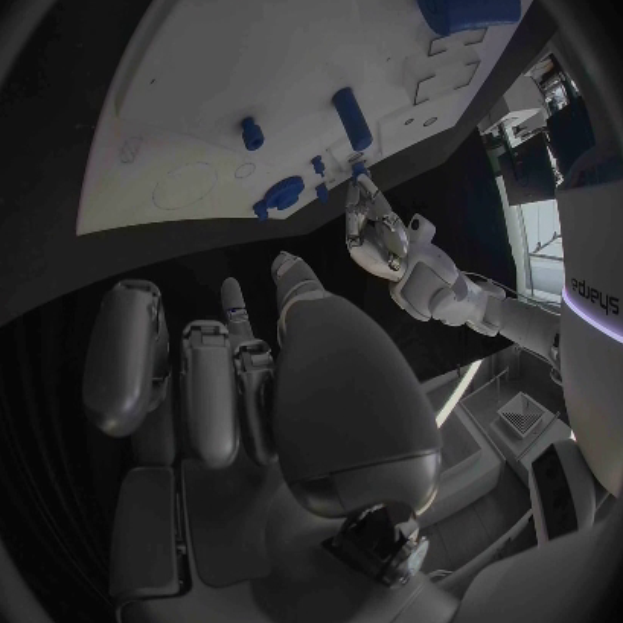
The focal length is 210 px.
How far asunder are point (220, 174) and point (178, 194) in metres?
0.042

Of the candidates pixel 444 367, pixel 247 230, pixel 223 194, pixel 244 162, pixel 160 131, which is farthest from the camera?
pixel 444 367

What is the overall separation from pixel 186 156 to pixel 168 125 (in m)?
0.052

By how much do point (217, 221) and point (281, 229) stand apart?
0.941 feet

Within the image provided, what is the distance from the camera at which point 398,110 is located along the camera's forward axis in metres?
0.185

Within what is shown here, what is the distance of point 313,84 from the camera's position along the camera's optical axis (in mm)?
100

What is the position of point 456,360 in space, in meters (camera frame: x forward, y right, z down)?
(1.220, 1.008, 0.263)

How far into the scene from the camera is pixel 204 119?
0.085m

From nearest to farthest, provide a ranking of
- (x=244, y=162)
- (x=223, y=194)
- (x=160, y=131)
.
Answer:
(x=160, y=131) < (x=244, y=162) < (x=223, y=194)

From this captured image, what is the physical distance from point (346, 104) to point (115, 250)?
0.844 ft

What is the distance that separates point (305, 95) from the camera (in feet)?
0.349

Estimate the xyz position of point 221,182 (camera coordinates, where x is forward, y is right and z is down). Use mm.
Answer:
(179, -89, -107)

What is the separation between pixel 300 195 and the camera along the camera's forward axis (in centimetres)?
34.6

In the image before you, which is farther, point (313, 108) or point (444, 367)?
point (444, 367)

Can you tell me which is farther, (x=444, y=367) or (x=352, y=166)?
(x=444, y=367)

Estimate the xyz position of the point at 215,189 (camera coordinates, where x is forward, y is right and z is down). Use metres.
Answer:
(0.185, -0.099, -0.104)

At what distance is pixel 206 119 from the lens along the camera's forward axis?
86 mm

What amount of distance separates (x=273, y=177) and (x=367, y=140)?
143 mm

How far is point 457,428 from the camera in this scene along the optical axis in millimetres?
1936

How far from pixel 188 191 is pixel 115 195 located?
71 millimetres

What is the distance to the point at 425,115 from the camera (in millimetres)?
198

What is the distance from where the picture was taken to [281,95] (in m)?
0.098

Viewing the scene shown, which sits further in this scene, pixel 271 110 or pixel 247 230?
pixel 247 230
